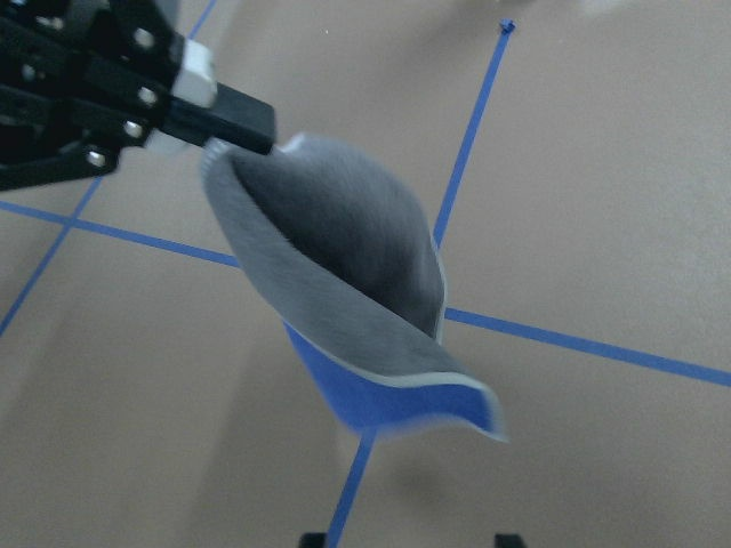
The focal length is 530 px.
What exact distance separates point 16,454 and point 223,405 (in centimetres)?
19.7

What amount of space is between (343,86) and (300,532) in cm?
43.4

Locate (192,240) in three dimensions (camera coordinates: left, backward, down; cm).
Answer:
(17.3, -52.4, -3.2)

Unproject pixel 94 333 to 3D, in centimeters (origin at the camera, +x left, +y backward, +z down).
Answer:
(25.8, -50.0, 5.8)

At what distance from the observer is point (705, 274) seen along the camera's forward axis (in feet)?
1.288

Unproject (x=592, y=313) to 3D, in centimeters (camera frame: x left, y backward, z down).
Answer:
(-17.0, -39.9, 3.1)

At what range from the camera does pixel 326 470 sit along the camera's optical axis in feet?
1.290

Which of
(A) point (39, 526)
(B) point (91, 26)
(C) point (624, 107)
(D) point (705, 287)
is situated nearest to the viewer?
(B) point (91, 26)

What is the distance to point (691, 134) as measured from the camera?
447mm

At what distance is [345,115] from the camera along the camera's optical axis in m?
0.551

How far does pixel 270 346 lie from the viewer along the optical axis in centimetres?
45.0

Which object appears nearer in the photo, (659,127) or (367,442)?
(367,442)

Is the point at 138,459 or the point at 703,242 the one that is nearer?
the point at 703,242

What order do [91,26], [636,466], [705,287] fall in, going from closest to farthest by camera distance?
[91,26] → [636,466] → [705,287]

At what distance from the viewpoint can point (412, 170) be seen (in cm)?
49.8

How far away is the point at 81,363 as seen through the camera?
489 millimetres

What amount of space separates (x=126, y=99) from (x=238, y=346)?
1.037 feet

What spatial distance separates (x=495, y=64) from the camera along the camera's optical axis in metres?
0.534

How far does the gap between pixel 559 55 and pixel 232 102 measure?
441 millimetres

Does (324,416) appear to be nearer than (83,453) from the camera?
Yes

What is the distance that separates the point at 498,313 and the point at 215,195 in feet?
0.926

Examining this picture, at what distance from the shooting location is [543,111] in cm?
49.4

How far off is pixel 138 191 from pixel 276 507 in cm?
36.7
